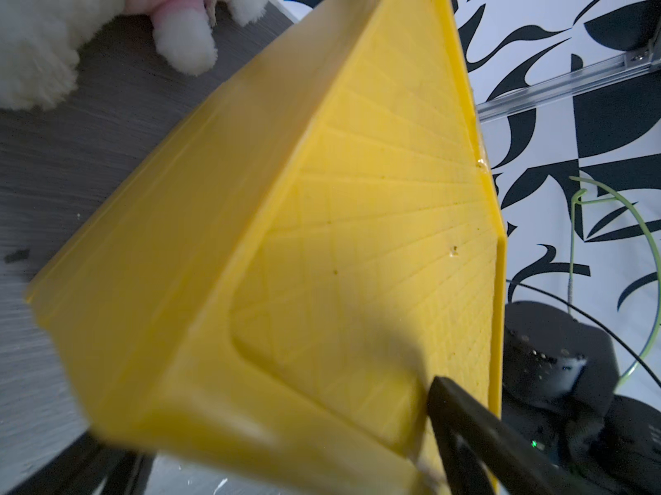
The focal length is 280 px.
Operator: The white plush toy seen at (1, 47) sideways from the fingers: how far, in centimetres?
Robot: left 14.3
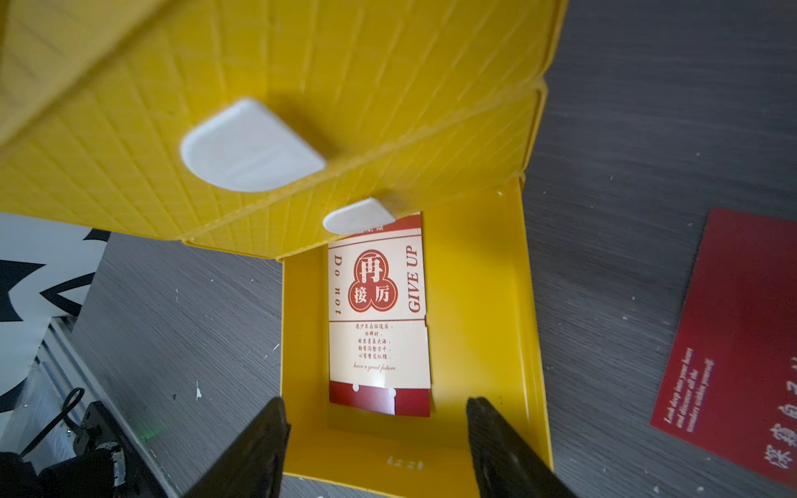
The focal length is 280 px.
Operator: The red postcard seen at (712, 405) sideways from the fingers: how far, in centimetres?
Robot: right 19.8
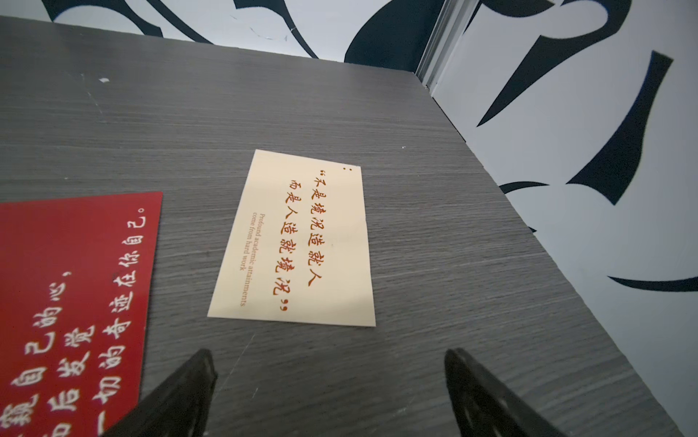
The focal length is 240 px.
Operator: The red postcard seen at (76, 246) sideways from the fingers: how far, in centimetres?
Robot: left 15.5
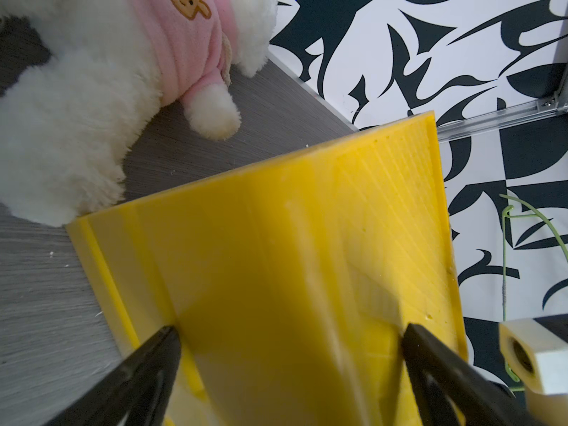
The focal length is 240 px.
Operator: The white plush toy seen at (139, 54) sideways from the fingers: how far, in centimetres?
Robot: left 9.9
